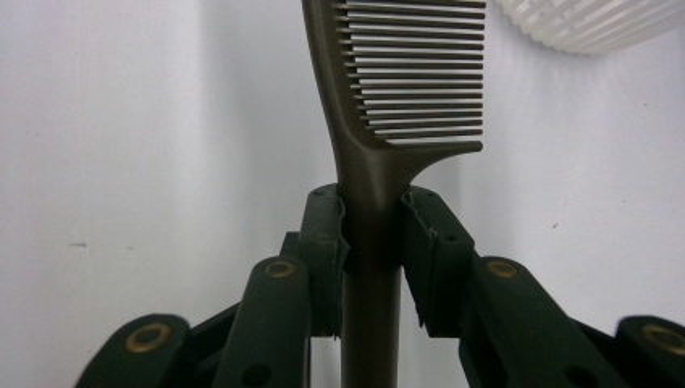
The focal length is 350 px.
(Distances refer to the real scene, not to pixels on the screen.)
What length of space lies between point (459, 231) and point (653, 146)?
0.602 feet

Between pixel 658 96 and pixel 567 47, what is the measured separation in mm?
66

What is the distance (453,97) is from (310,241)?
2.01 inches

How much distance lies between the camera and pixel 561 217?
0.577 feet

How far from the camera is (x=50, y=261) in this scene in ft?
0.450

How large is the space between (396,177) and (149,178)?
0.110 meters

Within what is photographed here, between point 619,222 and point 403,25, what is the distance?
172 mm

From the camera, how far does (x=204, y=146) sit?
0.491 feet

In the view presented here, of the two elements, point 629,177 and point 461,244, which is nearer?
point 461,244

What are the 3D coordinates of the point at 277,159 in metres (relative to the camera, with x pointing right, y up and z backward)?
(-0.028, 0.015, -0.155)

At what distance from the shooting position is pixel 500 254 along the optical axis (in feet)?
0.555

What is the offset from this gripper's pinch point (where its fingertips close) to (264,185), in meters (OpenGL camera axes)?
(-0.043, 0.010, -0.041)

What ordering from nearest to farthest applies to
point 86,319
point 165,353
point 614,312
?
1. point 165,353
2. point 86,319
3. point 614,312

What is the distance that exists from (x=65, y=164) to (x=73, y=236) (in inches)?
1.16

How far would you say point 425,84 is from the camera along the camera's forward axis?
8.6 centimetres

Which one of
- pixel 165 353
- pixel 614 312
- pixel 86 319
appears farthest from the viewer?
pixel 614 312

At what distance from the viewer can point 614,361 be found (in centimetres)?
5.9

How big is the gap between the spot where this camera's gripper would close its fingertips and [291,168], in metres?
0.056

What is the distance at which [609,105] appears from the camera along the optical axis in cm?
18.4

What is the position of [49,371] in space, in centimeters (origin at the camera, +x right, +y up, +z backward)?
(-11.3, -6.9, -13.5)

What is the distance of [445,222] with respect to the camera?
0.079 m

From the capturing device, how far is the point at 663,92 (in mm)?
190

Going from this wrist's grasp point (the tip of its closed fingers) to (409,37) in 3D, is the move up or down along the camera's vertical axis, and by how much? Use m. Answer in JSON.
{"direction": "up", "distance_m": 0.044}

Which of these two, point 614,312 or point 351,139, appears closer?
point 351,139

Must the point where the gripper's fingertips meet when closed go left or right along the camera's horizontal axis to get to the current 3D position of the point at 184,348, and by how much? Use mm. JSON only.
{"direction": "left", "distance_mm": 34}

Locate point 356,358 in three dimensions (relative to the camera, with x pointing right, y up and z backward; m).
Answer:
(0.004, -0.045, -0.095)

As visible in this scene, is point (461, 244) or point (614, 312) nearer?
point (461, 244)
